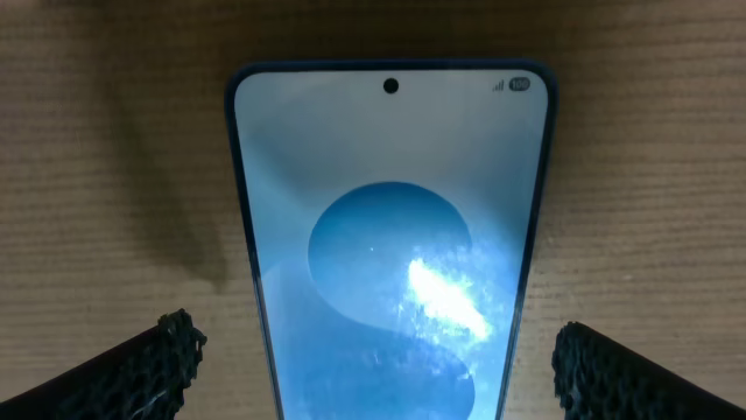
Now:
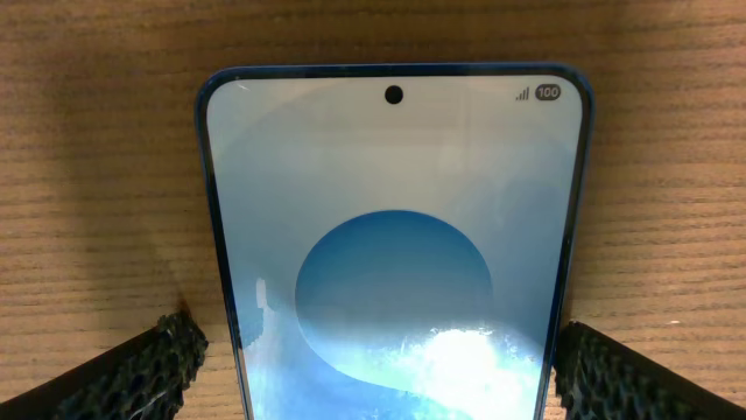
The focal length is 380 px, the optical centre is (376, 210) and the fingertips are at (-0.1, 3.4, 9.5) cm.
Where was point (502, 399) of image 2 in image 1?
[482, 339]
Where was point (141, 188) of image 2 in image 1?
[177, 164]
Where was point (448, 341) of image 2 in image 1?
[435, 292]
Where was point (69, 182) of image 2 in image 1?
[114, 158]
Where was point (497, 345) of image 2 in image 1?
[475, 295]
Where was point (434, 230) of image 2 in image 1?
[424, 199]
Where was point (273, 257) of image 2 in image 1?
[288, 222]
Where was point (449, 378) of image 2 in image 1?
[437, 322]
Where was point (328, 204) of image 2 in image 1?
[333, 179]
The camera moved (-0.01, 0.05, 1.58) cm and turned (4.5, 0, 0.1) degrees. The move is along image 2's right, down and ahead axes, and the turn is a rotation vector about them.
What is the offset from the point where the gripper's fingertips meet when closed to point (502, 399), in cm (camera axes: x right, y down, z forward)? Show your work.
Same point in image 1: (482, 339)
Lens distortion: small
With the camera's turn undone = (482, 339) rotated by (-4.5, 0, -0.1) degrees = (486, 373)
Shift in y = 373 - 399 = -26 px
Pixels from centre = 373 - 210 = 163 px
Depth = (focal length * move down - pixels from centre * move ahead) / shift = (380 * 0.05 - 163 * 1.58) / (-26) = (19 - 257.54) / (-26) = -238.54 / (-26) = 9.2 cm
Right of the camera = (x - centre x) * depth / focal length = (502 - 376) * 9.2 / 380 = 3.1 cm
Down from the camera = (y - centre y) * depth / focal length = (399 - 210) * 9.2 / 380 = 4.6 cm
From the fingertips = (right, down, depth) - fingertips = (3.1, 4.6, 9.2) - (-0.1, 3.4, 9.5) = (3.2, 1.2, -0.3) cm
Between the fingers? maybe
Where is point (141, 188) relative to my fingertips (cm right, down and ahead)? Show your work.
Same point in image 1: (177, 164)
Lens distortion: small
With the camera's turn undone = (177, 164) rotated by (-4.5, 0, -0.1) degrees = (178, 194)
Shift in x = 178 - 141 = 37 px
Pixels from centre = 178 - 376 = -198 px
Depth = (focal length * move right - pixels from centre * move ahead) / shift = (380 * (-0.01) - (-198) * 1.58) / 37 = (-3.8 - (-312.84)) / 37 = 309.04 / 37 = 8.4 cm
Right of the camera = (x - centre x) * depth / focal length = (141 - 376) * 8.4 / 380 = -5.2 cm
Down from the camera = (y - centre y) * depth / focal length = (188 - 210) * 8.4 / 380 = -0.5 cm
From the fingertips = (right, down, depth) - fingertips = (-5.2, -0.5, 8.4) - (-0.1, 3.4, 9.5) = (-5.1, -3.9, -1.1) cm
Between the fingers? no
